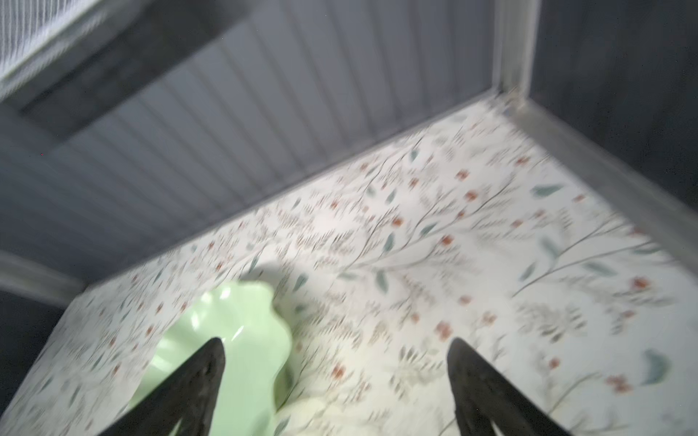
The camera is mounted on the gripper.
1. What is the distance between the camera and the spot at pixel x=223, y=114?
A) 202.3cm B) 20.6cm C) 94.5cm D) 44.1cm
D
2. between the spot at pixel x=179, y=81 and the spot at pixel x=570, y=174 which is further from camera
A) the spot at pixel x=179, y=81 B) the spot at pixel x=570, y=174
A
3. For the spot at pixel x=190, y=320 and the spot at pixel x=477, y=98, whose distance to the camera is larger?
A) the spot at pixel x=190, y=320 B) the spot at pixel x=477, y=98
B
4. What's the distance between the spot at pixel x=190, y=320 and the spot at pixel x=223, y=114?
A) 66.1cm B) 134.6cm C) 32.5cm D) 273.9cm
C
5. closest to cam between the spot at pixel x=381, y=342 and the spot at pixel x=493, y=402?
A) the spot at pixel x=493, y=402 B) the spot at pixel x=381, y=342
A
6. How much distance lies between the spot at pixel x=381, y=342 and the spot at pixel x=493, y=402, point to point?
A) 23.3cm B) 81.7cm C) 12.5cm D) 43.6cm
A
